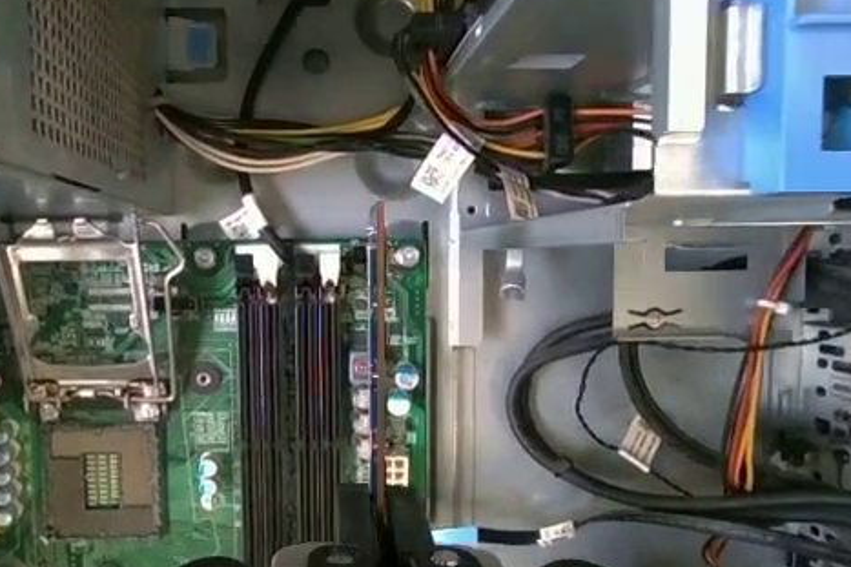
Across, is the square processor socket at pixel (x=101, y=471) bigger than 9 cm?
[A] Yes [B] No
B
